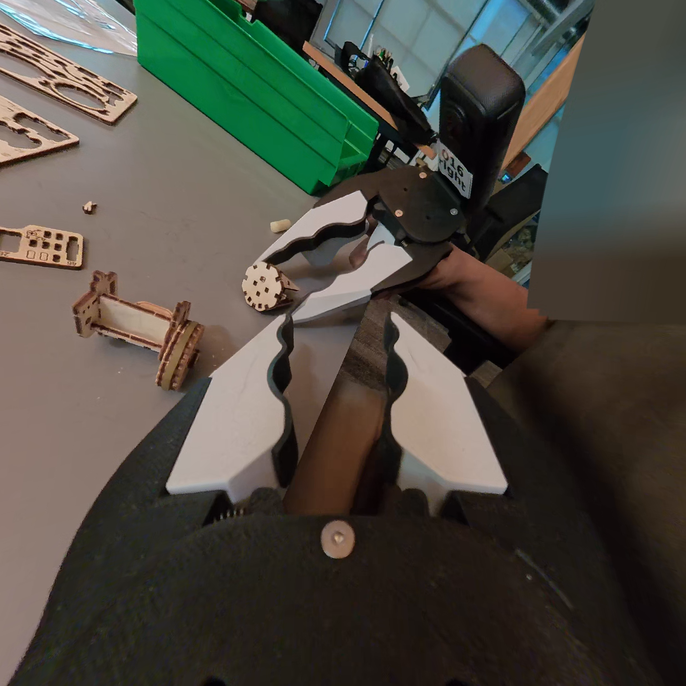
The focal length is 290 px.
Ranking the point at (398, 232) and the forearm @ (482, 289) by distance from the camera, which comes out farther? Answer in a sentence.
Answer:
Comparing the point at (398, 232) with the forearm @ (482, 289), the object at greater depth is the forearm @ (482, 289).
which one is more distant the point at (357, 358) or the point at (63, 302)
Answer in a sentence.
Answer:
In this photo, of the point at (357, 358) and the point at (63, 302), the more distant one is the point at (357, 358).
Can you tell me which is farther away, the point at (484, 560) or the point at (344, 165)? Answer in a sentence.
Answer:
Of the pair the point at (484, 560) and the point at (344, 165), the one farther out is the point at (344, 165).
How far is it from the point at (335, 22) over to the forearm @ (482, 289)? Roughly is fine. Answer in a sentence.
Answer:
Between the point at (335, 22) and the forearm @ (482, 289), the distance is 284 inches.
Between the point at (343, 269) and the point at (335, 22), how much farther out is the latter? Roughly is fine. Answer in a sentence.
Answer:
The distance from the camera to the point at (335, 22) minus the distance to the point at (343, 269) comes out to 184 inches.
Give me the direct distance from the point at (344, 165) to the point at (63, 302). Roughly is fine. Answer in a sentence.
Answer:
distance from the point at (344, 165) to the point at (63, 302) is roughly 14 inches
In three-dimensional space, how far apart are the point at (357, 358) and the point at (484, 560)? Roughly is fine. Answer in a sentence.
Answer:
Measured point to point, the point at (357, 358) and the point at (484, 560) are 53 inches apart.
